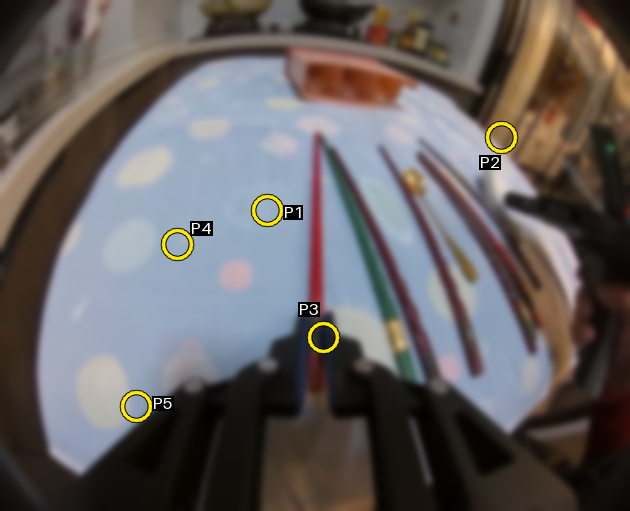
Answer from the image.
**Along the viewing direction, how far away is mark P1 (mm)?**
168 millimeters

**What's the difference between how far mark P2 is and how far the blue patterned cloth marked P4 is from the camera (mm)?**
1419 millimeters

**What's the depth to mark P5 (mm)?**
84 millimeters

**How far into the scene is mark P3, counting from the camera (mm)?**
118 millimeters

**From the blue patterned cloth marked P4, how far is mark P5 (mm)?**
106 millimeters

